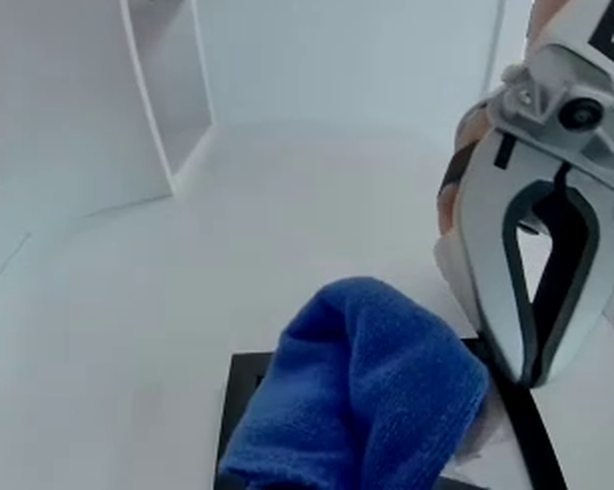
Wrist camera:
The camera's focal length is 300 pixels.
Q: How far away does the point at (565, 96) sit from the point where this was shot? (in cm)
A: Approx. 8.5 cm.
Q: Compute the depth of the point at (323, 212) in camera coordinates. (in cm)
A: Approx. 29.0 cm.
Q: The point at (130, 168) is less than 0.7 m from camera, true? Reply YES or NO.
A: YES.
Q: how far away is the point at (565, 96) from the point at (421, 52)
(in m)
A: Approx. 0.800 m.
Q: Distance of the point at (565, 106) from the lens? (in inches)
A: Approx. 3.5 in.
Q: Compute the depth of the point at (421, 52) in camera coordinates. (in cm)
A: Approx. 72.0 cm.
